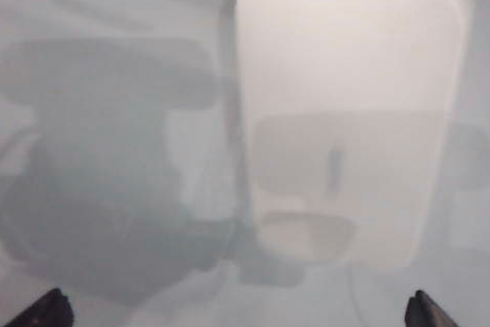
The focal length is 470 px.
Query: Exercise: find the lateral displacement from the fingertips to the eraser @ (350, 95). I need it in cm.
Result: Right by 2.8 centimetres.
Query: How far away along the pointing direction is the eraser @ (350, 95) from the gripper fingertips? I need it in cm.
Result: 6.8 centimetres.
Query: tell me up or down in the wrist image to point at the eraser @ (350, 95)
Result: Up.
